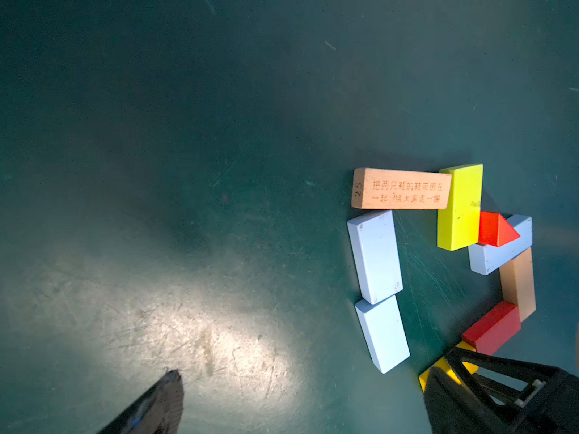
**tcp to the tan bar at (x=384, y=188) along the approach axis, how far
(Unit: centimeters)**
About 9 cm.

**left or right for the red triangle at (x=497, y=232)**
Right.

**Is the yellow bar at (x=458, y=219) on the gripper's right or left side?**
Right.

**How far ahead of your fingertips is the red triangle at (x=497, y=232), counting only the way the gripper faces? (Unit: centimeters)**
About 10 cm.

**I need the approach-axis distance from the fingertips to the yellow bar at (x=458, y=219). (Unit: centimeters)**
About 11 cm.

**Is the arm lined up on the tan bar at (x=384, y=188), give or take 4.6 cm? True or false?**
False.

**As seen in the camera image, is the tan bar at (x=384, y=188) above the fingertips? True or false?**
True.

